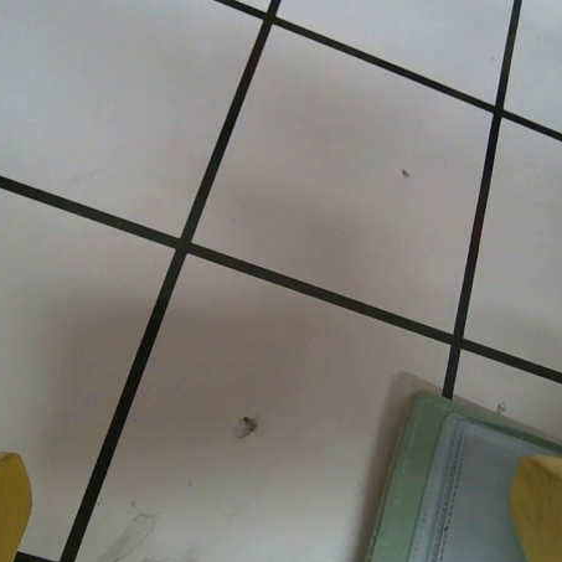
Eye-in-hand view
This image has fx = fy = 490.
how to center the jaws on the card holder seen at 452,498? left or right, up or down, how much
The move is 0.059 meters right and 0.054 meters down.

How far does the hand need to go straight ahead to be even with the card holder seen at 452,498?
0.043 meters ahead.

